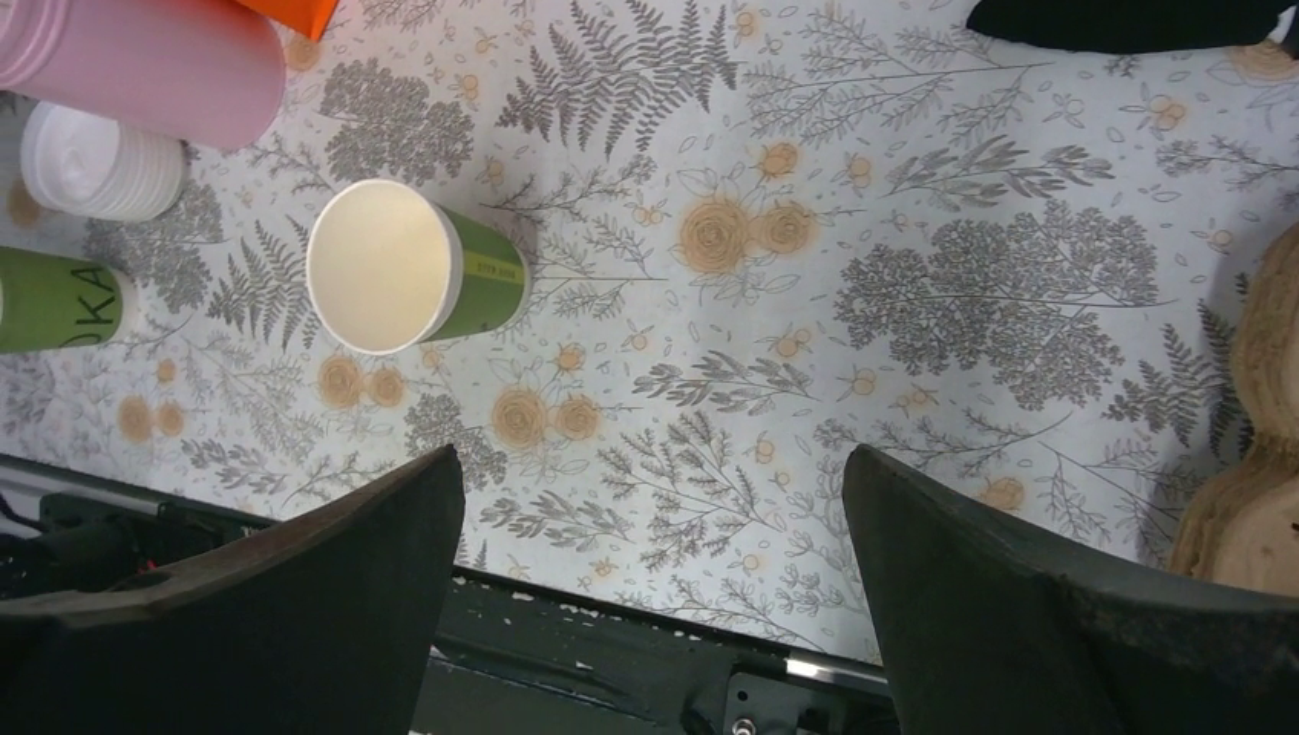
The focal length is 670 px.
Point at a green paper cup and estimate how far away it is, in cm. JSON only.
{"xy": [69, 307], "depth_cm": 48.4}
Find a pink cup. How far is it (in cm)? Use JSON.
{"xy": [169, 65], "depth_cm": 41.0}
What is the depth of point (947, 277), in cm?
35.5
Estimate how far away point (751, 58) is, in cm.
37.8
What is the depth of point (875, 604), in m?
0.128
